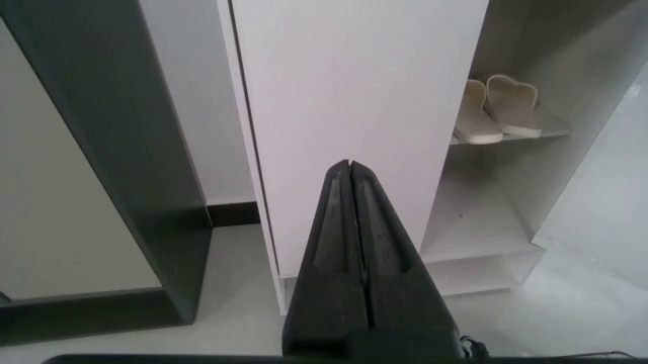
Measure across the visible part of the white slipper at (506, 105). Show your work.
True span: about 8.3 cm
Opposite edges: (485, 105), (535, 105)
Span in pixels = 535 - 485 = 50 px
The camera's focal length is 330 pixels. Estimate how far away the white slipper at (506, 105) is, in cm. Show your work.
Distance from the camera = focal length * true span / span in pixels = 330 * 8.3 / 50 = 54.8 cm
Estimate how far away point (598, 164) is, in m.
0.470
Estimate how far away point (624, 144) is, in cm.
44.1
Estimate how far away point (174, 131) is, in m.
0.629
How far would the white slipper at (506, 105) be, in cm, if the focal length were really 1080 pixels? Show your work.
Distance from the camera = focal length * true span / span in pixels = 1080 * 8.3 / 50 = 179.3 cm
